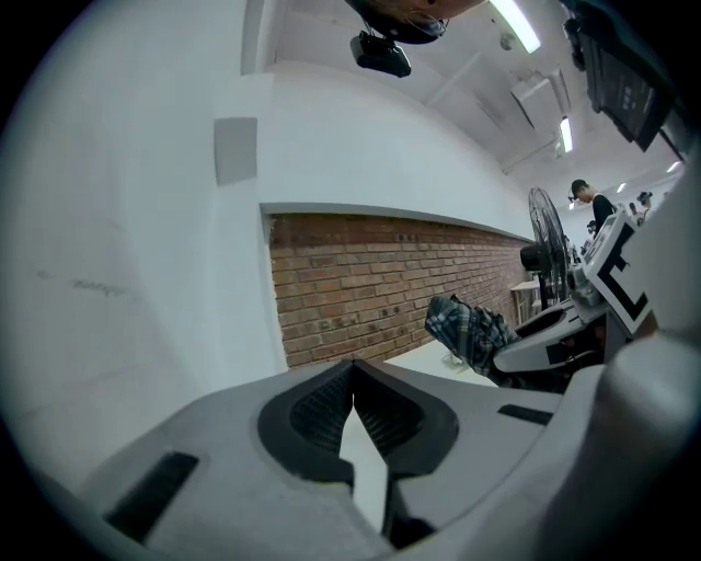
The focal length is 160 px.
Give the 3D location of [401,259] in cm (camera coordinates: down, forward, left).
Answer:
(-12.5, 95.1, -29.9)

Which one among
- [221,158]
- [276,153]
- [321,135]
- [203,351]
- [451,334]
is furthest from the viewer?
[321,135]

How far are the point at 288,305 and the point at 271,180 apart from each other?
53.1 centimetres

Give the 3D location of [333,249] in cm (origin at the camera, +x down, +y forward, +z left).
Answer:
(-15.2, 79.9, 8.7)

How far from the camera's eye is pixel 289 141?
24.86 inches

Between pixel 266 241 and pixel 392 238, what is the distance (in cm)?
68.5

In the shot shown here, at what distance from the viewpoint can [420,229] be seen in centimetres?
105.7

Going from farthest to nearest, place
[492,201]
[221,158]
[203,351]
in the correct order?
[492,201]
[221,158]
[203,351]

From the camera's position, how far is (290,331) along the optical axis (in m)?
0.666

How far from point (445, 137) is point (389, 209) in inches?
60.77

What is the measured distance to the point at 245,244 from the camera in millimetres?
463

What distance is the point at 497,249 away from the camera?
1.570 metres

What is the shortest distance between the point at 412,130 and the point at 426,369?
1.689 m

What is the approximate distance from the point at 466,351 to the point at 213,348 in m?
0.526

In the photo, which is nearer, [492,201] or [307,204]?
[307,204]

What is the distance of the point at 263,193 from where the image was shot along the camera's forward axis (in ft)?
1.829

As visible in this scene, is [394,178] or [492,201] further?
[492,201]

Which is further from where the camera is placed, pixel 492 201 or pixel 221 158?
pixel 492 201

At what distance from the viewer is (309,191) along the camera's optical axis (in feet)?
2.086

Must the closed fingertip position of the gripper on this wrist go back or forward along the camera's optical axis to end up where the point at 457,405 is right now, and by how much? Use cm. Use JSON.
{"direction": "back", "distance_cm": 6.2}

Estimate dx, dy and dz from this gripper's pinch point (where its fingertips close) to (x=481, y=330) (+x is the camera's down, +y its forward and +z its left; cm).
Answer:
(0.2, 4.0, -13.5)

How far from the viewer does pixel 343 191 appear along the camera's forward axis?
0.699 metres

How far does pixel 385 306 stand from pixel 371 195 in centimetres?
57.2

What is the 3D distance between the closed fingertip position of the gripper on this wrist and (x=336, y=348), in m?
0.678

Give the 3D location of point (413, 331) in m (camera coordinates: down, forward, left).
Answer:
(0.301, 0.908, -0.365)

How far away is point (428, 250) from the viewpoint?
1.056 meters

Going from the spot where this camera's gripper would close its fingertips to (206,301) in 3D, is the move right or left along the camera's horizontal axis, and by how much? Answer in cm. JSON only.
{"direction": "left", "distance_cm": 39.0}
